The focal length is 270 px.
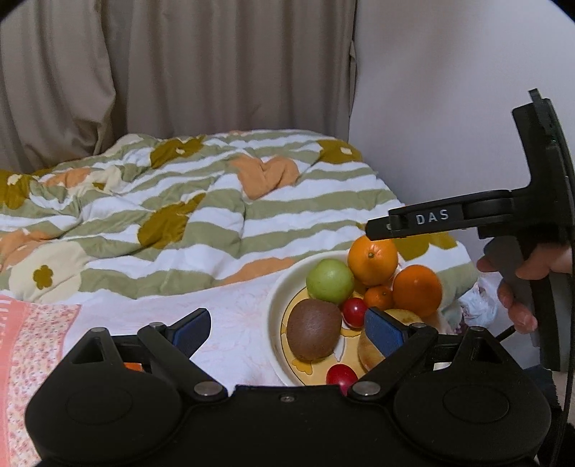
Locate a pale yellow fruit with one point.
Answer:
(370, 350)

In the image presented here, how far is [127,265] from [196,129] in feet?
2.904

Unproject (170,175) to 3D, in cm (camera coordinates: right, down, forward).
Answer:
(-39.7, -25.5, 82.5)

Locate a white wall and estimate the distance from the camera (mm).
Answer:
(449, 90), 620 mm

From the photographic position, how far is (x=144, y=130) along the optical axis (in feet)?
3.507

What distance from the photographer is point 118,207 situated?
2.188 ft

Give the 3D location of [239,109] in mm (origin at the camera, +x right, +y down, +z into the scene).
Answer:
(-234, -686, 1162)

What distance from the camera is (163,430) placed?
1.68 inches

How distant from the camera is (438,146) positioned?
29.45 inches

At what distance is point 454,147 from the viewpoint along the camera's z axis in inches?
27.06

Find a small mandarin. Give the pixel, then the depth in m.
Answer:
(378,298), 0.282 m

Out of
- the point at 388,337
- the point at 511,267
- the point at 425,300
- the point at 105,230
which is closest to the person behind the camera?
the point at 388,337

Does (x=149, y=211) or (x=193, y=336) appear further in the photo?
(x=149, y=211)

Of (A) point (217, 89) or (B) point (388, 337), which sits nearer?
(B) point (388, 337)

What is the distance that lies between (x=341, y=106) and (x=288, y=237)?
0.894 metres

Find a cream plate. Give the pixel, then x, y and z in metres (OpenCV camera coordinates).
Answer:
(279, 295), at (-0.010, 0.048, 0.285)

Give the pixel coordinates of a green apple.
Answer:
[330, 281]

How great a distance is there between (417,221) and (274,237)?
52.0 centimetres

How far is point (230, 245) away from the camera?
60.9 centimetres

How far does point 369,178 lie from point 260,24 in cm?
84.9

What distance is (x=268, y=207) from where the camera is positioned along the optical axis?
0.758 meters

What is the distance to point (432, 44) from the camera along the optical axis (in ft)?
1.953

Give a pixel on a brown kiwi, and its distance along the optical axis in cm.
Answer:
(313, 329), 24.5 cm
